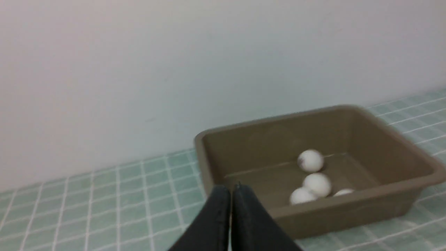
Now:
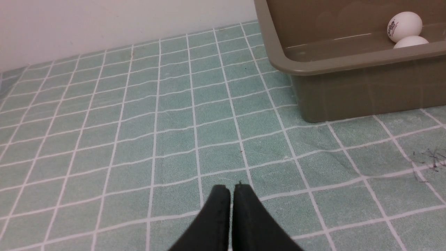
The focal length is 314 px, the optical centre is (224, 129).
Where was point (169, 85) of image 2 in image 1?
[128, 213]
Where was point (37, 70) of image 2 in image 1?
[0, 200]
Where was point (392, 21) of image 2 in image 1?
[300, 158]
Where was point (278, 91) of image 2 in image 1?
hidden
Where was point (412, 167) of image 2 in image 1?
out of view
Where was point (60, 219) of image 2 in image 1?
out of view
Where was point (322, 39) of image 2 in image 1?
[253, 168]
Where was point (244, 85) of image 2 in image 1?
[191, 214]
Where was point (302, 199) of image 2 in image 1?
out of view
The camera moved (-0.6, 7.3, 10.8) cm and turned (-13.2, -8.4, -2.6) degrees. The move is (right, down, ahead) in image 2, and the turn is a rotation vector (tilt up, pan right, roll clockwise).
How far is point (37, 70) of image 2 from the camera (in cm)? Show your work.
Same point in image 1: (0, 200)
Lens distortion: small
Corrected for the turn = (0, 200) rotated by (13.2, 8.4, 2.6) degrees = (66, 115)
Parallax in y = 115 - 70 = 45 px
Pixels from centre = 115 - 129 = -14 px
Depth = (focal length * move down - pixels from centre * move ahead) / parallax = (314 * 7.3 - (-14) * 10.8) / 45 = (2292.2 - (-151.2)) / 45 = 2443.4 / 45 = 54.3 cm
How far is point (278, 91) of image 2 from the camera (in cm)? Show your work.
Same point in image 1: hidden, so can't triangulate
Estimated depth ≈ 39.1 cm
